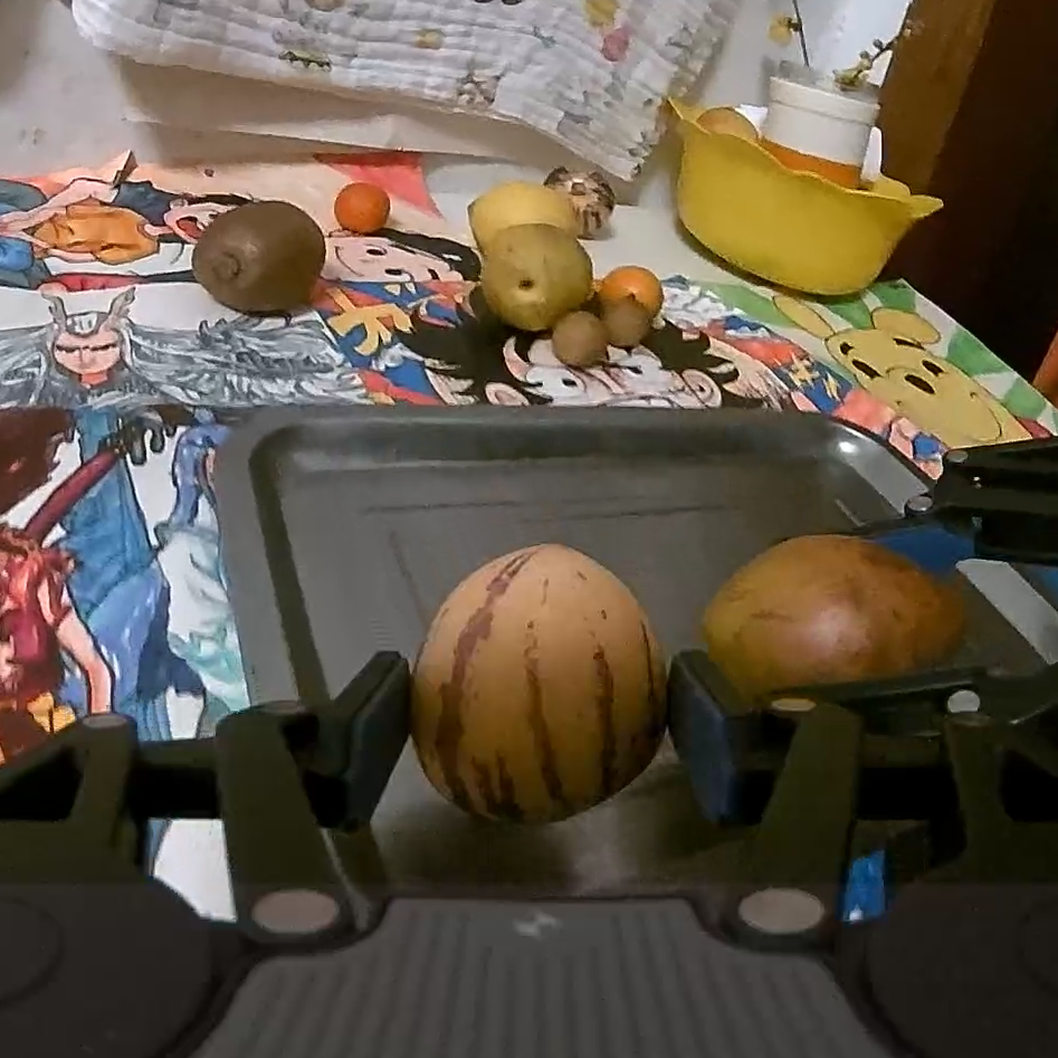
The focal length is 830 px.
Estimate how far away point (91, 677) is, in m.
0.187
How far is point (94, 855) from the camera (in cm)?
6.1
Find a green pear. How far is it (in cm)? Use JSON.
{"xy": [534, 275], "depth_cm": 38.1}
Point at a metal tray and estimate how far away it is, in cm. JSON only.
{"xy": [531, 478], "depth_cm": 31.0}
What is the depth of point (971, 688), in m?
0.149
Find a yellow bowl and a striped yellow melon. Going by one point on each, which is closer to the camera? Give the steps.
Yellow bowl: pixel (787, 230), depth ≈ 54.1 cm
Striped yellow melon: pixel (537, 682), depth ≈ 13.8 cm
Depths: 13.8 < 54.1
Closer: striped yellow melon
